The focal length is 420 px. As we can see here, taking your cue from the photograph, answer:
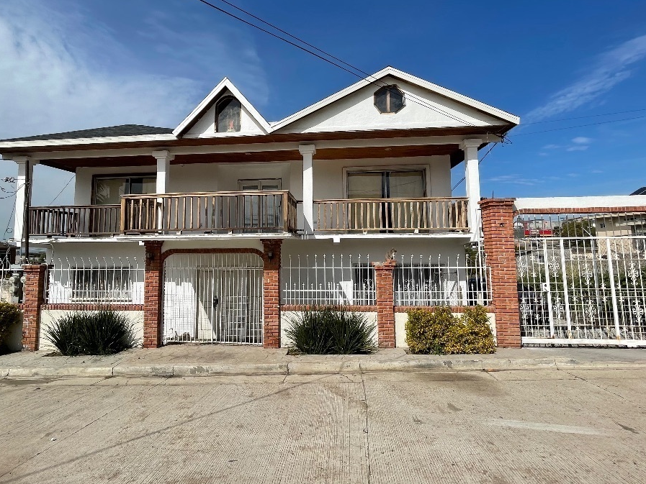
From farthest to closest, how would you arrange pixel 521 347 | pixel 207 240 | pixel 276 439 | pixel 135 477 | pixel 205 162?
1. pixel 205 162
2. pixel 207 240
3. pixel 521 347
4. pixel 276 439
5. pixel 135 477

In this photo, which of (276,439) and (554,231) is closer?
(276,439)

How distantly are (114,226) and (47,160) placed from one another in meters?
3.03

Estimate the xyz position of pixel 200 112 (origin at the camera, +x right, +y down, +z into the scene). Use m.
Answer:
(-3.53, -3.74, 11.77)

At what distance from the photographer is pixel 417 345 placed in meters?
8.74

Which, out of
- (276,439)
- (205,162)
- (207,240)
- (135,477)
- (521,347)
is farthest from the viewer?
(205,162)

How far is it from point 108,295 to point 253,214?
14.5 ft

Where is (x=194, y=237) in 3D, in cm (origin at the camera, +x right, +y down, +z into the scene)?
(-328, -13, 1059)

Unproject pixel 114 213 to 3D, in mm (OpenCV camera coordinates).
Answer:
(-6733, -946, 13340)

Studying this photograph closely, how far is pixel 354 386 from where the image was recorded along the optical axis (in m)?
6.94

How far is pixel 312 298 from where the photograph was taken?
1005 cm

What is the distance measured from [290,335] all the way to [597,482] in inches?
256

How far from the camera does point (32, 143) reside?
483 inches

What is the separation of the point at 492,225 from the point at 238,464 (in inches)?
285

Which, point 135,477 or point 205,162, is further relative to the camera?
point 205,162

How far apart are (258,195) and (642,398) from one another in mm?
8549

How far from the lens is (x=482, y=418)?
538cm

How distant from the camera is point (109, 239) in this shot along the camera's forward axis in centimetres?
1175

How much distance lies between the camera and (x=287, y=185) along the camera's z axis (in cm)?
1358

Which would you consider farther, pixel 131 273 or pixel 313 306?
pixel 131 273

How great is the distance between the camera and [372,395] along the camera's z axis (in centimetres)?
641

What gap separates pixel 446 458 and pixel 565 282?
6.56 metres

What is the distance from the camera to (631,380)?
702cm
